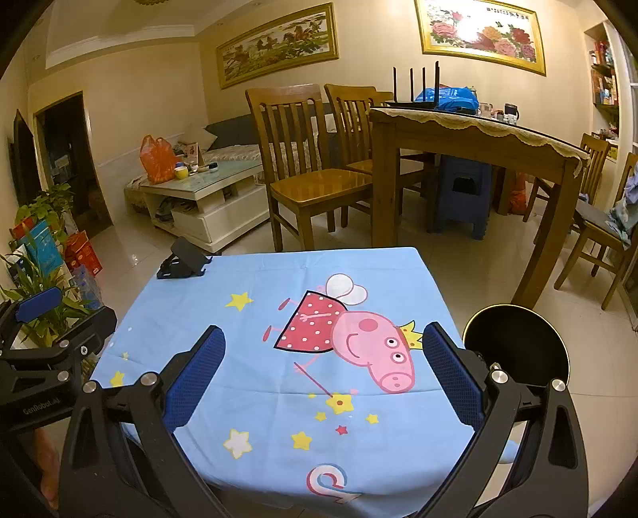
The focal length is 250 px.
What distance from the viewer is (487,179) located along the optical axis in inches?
47.06

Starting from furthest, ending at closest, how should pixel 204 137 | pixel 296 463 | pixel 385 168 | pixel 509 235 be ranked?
1. pixel 204 137
2. pixel 509 235
3. pixel 385 168
4. pixel 296 463

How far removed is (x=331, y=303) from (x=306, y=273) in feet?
0.322

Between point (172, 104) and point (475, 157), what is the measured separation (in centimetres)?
380.0

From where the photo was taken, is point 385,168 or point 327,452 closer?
point 327,452

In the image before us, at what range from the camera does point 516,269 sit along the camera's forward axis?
112.5 centimetres

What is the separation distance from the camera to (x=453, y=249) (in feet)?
4.450

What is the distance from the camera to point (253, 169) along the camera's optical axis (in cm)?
153.2

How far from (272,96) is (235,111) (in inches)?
95.23

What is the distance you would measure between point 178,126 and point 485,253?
156.01 inches

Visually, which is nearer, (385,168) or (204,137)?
(385,168)

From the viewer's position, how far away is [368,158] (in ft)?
4.933

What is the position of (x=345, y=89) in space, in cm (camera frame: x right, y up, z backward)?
(14.4, 103.1, -124.4)

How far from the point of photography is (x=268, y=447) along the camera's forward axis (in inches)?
8.34

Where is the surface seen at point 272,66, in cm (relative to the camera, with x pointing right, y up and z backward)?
(-60.2, 230.4, -225.3)

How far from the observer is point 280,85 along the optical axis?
2.370 m

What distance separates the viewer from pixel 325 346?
0.337 m

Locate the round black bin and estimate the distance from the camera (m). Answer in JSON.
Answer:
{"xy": [517, 344], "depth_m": 0.383}
